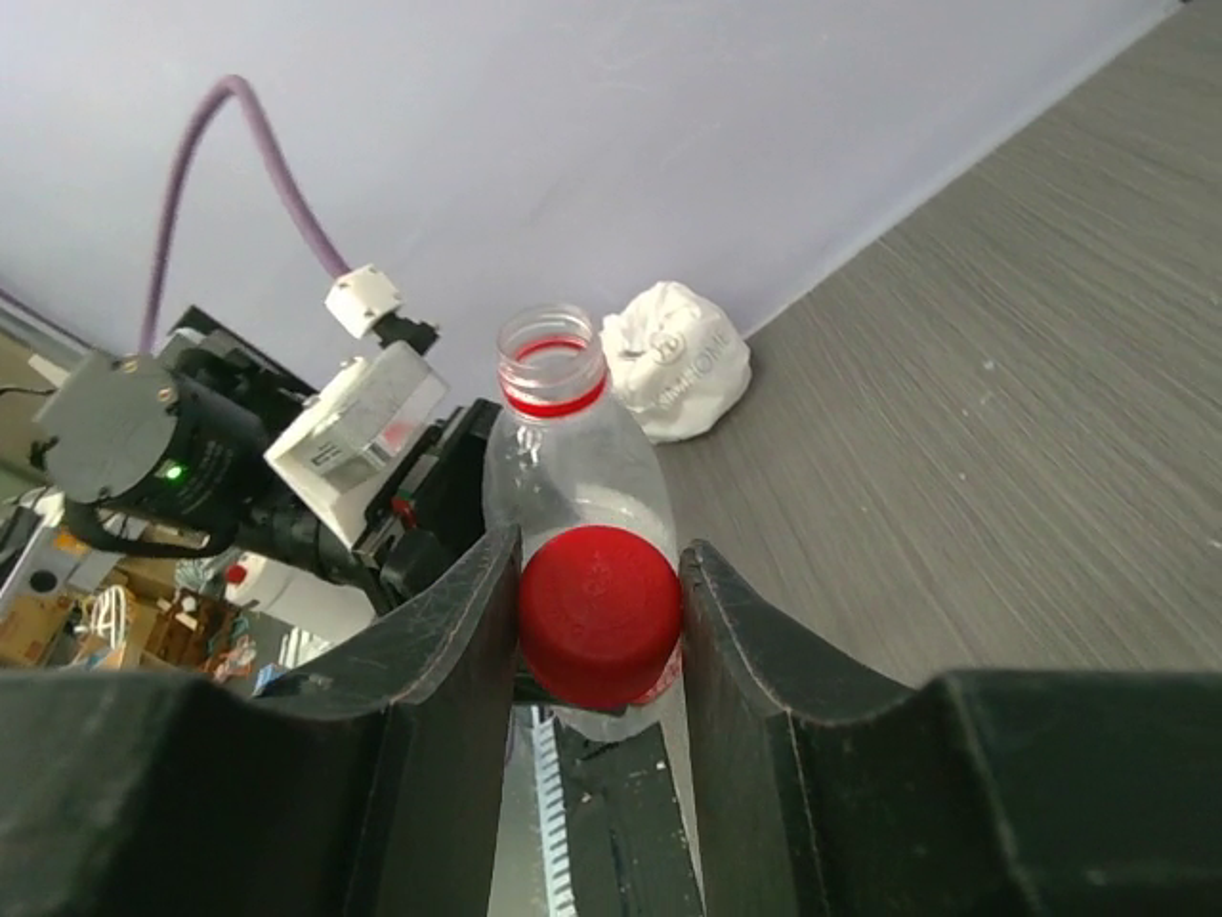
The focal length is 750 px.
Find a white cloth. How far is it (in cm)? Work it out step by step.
Location: (676, 352)
Opposite edges: (634, 300), (715, 421)
Apparent size = sqrt((715 - 634)^2 + (421 - 300)^2) = 146 px
True size: about 14.2 cm
Depth = focal length * true size / apparent size = 750 * 14.2 / 146 = 72.9 cm
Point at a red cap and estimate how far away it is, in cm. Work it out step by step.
Location: (600, 612)
Opposite edges: (600, 526), (600, 707)
Apparent size = 707 - 526 = 181 px
True size: about 3.2 cm
Depth = focal length * true size / apparent size = 750 * 3.2 / 181 = 13.3 cm
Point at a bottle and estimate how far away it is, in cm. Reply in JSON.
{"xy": [569, 463], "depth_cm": 21.9}
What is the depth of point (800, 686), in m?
0.07
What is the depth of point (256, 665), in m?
2.84
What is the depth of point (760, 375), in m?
0.73
